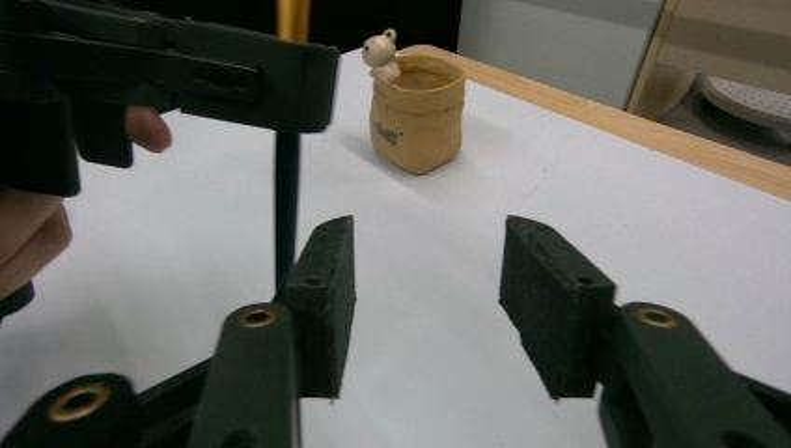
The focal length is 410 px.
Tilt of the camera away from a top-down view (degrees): 48 deg
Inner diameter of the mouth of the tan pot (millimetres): 65 mm
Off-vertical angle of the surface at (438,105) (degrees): 7 deg
